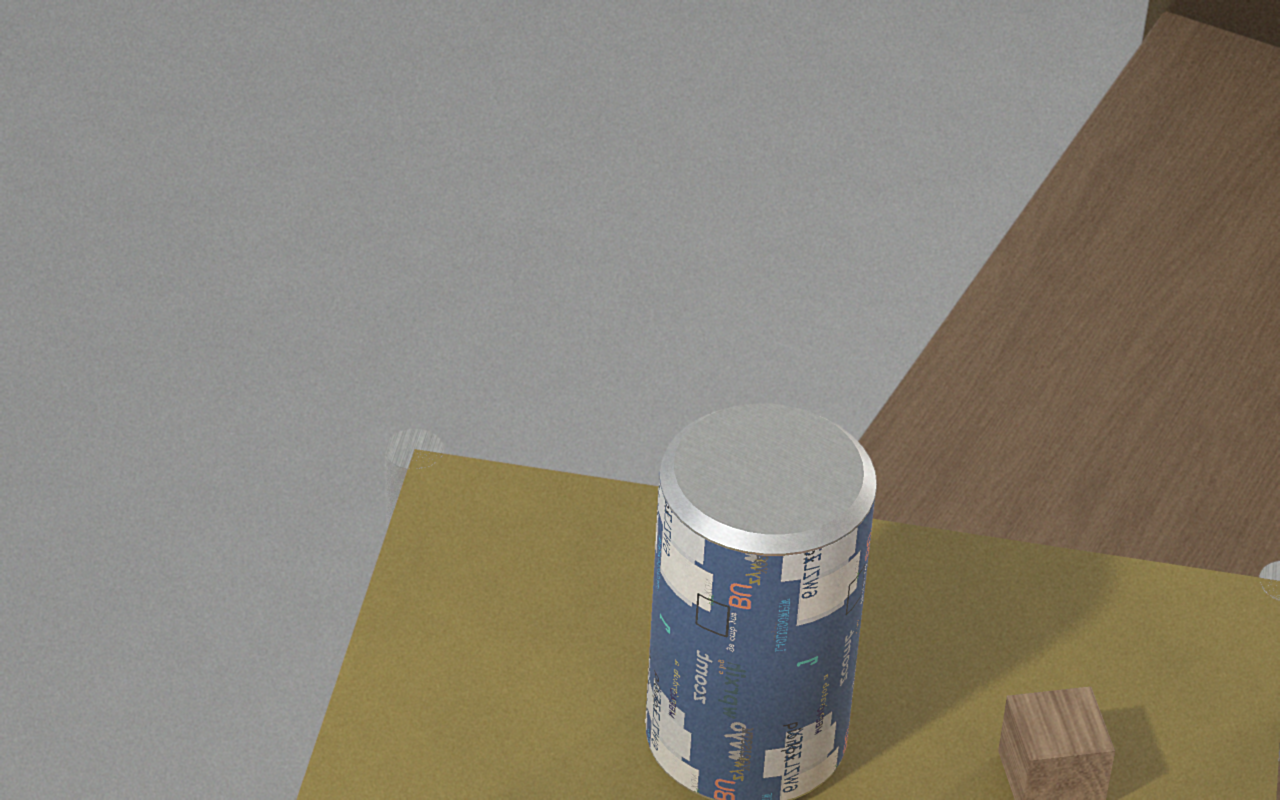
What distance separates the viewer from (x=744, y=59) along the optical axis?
3604mm

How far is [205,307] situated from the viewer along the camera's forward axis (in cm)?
328.7

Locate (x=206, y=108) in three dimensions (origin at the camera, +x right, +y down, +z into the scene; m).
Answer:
(-0.434, -0.292, 3.510)

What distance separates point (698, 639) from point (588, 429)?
2105mm

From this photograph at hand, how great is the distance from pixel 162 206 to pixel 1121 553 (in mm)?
1796

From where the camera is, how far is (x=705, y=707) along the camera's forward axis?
109.7 centimetres

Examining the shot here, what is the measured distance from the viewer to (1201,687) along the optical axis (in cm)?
117.3

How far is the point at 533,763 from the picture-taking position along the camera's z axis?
1.137 metres

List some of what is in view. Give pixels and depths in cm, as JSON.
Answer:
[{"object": "block", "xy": [1056, 746], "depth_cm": 111.3}]

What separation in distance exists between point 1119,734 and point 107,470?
2063 millimetres

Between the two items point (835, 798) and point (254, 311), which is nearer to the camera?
point (835, 798)

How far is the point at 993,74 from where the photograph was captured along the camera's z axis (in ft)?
11.812

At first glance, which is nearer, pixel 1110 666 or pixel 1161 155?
pixel 1110 666

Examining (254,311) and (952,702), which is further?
(254,311)

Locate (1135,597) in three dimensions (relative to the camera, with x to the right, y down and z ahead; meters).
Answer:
(0.170, 0.068, 1.203)

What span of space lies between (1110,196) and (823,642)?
93.8 centimetres

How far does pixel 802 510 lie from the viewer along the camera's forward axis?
1053 millimetres

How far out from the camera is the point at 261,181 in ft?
11.248
